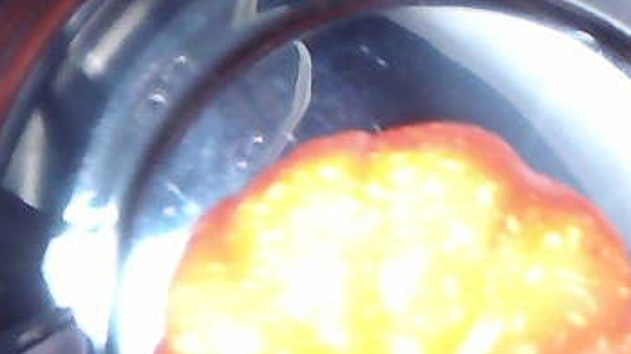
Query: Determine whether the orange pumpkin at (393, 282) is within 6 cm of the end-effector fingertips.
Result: Yes
